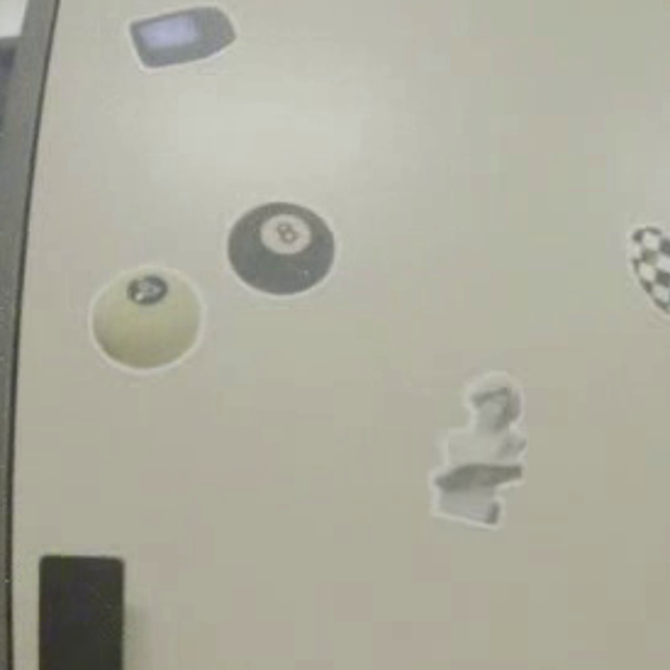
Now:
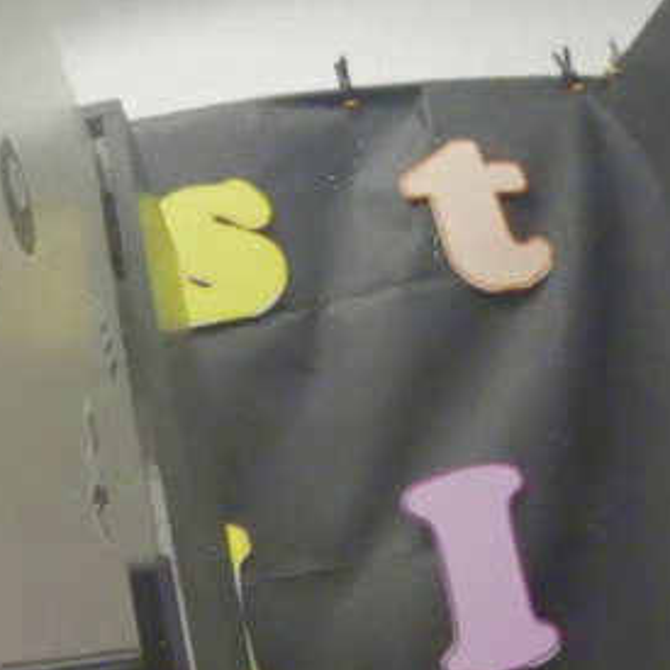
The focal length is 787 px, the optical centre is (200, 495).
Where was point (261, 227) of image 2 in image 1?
hidden
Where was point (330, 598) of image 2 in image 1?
hidden
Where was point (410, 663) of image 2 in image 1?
hidden
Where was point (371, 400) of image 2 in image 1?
hidden
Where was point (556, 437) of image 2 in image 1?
out of view
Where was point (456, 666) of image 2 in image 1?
hidden
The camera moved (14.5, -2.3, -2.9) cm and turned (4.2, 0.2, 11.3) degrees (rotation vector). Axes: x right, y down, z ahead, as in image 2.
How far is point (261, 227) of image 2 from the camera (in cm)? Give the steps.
Same point in image 1: hidden, so can't triangulate
Estimated depth ≈ 97.5 cm
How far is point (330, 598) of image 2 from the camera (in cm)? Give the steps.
Same point in image 1: hidden, so can't triangulate
Estimated depth ≈ 92.9 cm
